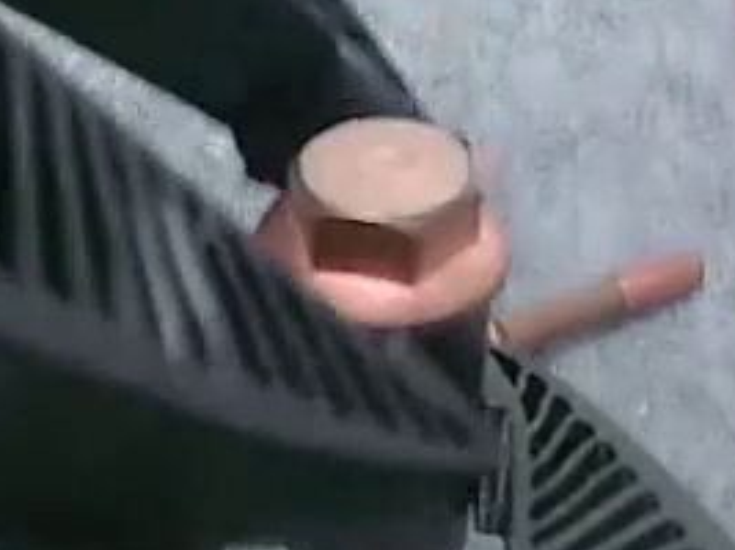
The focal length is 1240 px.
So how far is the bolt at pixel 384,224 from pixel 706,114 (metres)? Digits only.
0.27
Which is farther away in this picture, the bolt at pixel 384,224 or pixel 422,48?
pixel 422,48
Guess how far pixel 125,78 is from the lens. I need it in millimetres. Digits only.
291
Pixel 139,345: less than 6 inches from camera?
Yes.
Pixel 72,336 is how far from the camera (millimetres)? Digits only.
73
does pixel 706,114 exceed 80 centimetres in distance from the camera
No.
